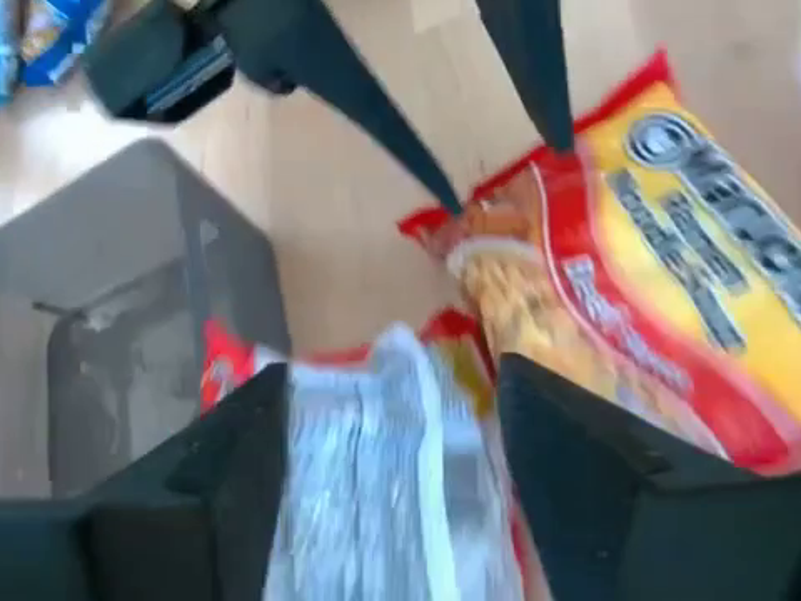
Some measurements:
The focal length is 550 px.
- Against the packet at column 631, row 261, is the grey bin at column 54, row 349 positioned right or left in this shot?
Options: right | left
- left
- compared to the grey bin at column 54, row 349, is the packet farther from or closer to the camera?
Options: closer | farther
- closer
